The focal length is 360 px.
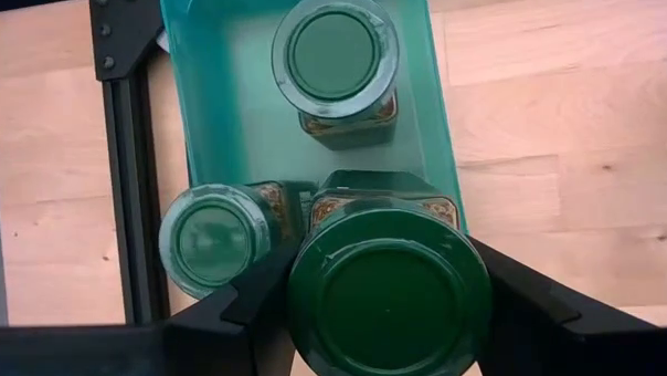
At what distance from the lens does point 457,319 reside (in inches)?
2.90

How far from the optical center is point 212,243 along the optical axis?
129 mm

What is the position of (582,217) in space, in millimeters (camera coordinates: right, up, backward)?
(150, -18, -211)

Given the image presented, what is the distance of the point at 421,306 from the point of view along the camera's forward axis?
0.074m

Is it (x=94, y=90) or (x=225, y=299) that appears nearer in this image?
(x=225, y=299)

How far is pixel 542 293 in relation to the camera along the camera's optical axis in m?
0.067

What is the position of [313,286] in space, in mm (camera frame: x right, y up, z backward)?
(-4, -21, -77)

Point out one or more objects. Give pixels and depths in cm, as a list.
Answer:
- green jar [390, 295]: 7.5 cm

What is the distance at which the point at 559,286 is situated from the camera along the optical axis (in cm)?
7.0

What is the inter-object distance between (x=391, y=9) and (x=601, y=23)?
0.123 meters

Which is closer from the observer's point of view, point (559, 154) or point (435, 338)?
point (435, 338)

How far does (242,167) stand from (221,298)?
0.570 feet

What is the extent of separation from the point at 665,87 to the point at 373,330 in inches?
9.43

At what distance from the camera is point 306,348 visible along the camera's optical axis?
7.8 centimetres

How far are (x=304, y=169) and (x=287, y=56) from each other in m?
0.116

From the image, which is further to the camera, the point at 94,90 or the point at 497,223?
the point at 94,90

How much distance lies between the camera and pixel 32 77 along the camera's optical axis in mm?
264

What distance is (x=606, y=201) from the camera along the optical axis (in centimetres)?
20.8
